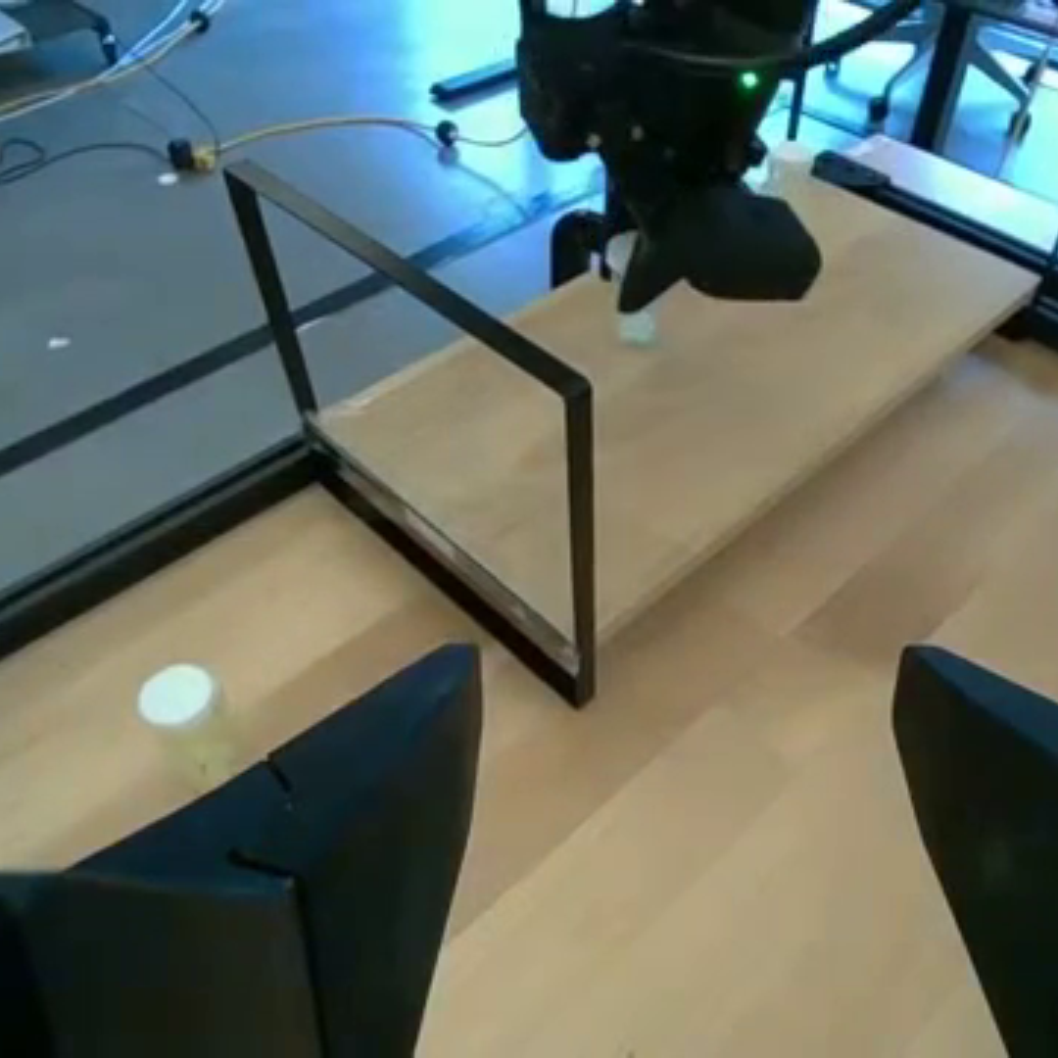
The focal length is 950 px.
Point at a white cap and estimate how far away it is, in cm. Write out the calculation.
Position in the image: (183, 689)
Edge pixels: (139, 696), (218, 696)
Apparent size = 218 - 139 = 79 px
Real size ~ 2.9 cm
Depth = focal length * real size / apparent size = 950 * 2.9 / 79 = 34.9 cm
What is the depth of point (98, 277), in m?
2.13
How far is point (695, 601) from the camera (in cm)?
46.6
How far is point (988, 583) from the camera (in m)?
0.48
